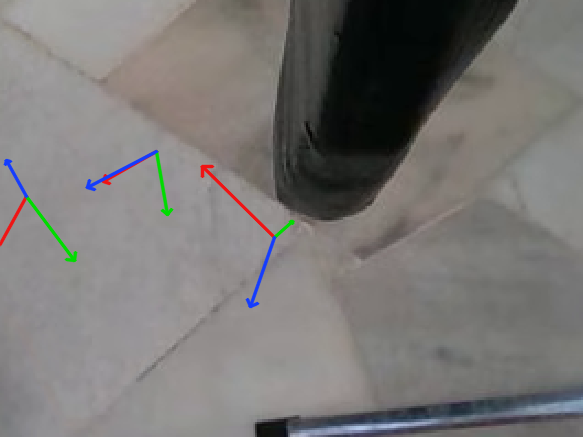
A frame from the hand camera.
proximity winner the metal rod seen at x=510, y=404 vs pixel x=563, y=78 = The metal rod seen at x=510, y=404.
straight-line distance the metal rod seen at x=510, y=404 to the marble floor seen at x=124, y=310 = 30.5 centimeters.
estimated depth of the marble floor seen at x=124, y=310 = 62.0 centimeters.
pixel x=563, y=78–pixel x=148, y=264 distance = 51.1 centimeters.
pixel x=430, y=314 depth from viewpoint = 71.4 centimeters.
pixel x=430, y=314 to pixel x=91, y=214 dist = 32.3 centimeters.
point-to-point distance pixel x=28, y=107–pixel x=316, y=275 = 29.8 centimeters.
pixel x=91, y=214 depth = 63.2 centimeters.
